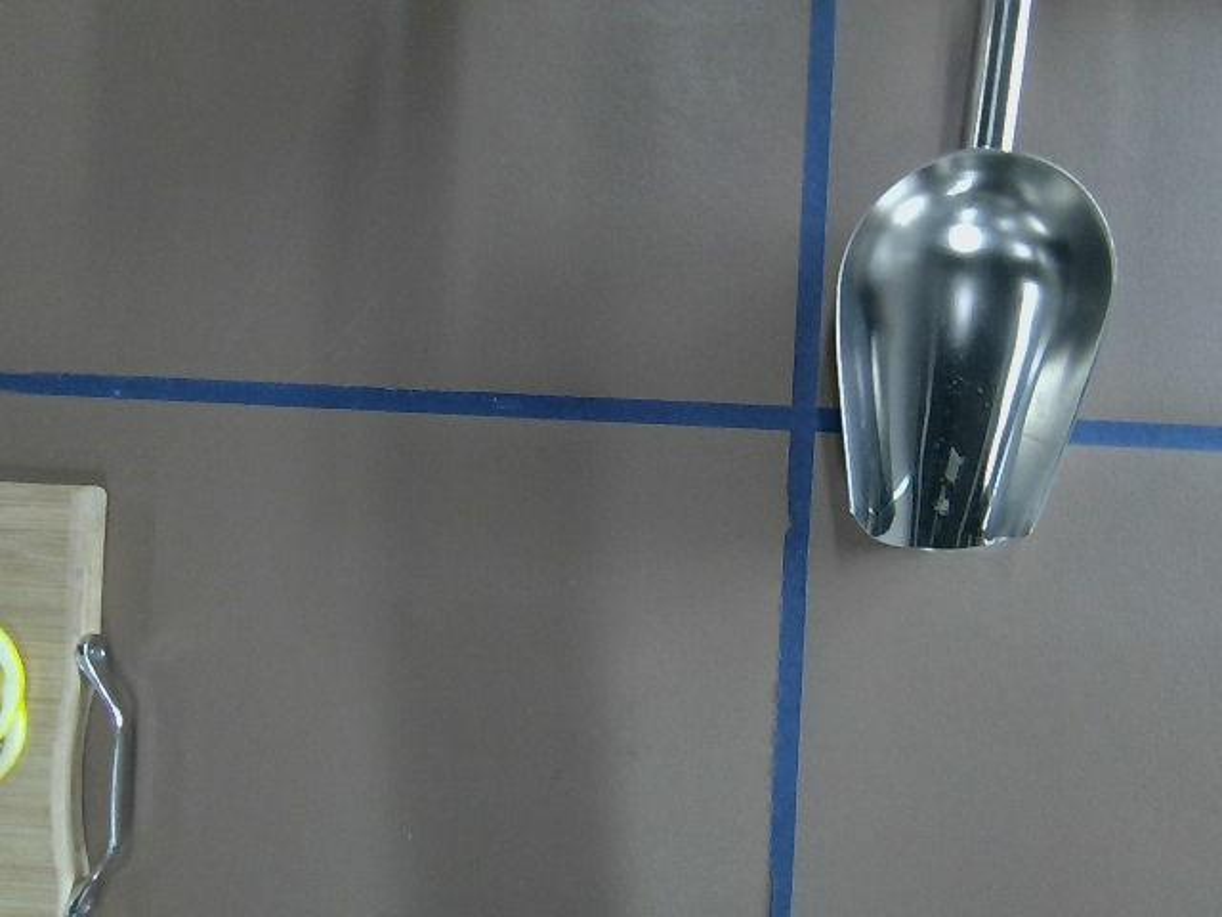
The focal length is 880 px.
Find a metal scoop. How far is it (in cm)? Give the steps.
Location: (974, 291)
Endpoints: (848, 246), (1106, 306)
Size in the image = √((1106 - 848)² + (306 - 246)²) = 265 px
Real size ≈ 9.5 cm
Distance = focal length × real size / size in the image = 880 × 9.5 / 265 = 31.5 cm
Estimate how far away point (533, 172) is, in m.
0.367
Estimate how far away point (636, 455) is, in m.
0.363
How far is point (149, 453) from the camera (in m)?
0.374
